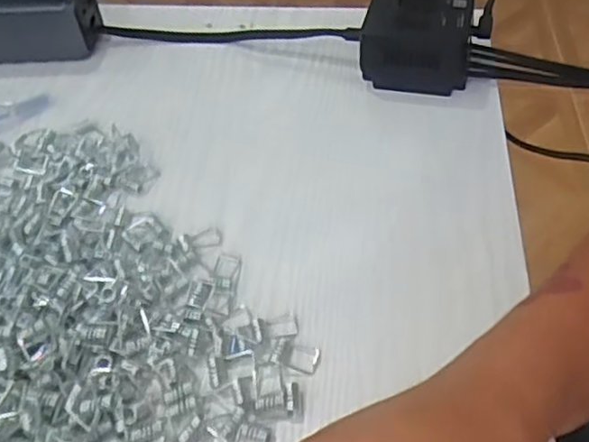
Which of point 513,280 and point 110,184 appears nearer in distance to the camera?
point 513,280

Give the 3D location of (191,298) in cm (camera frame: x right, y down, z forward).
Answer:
(-5.2, 3.9, 38.1)

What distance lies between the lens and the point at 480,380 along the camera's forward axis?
26.3 cm

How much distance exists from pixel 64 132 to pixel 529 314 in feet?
1.105

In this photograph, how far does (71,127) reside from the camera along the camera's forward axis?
48.5 cm

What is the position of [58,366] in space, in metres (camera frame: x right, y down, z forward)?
(-0.107, 0.065, 0.352)

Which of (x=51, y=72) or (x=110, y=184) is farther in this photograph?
(x=51, y=72)

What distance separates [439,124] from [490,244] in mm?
109

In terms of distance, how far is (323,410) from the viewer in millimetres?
336

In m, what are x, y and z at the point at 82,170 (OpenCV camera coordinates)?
(-0.130, -0.034, 0.450)

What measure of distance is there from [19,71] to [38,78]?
0.018m

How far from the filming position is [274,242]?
0.405 metres

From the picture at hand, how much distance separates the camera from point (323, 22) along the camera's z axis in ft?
1.857

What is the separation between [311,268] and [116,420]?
0.121 metres

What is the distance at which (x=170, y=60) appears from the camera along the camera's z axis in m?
0.538

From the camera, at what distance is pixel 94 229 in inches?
16.35

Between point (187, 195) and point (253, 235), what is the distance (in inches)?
2.27

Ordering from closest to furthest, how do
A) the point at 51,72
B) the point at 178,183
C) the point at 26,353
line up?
1. the point at 26,353
2. the point at 178,183
3. the point at 51,72

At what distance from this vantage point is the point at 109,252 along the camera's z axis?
403mm

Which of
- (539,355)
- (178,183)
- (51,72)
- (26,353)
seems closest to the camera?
(539,355)

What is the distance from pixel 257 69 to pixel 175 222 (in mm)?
158

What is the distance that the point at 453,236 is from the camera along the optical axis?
1.321ft
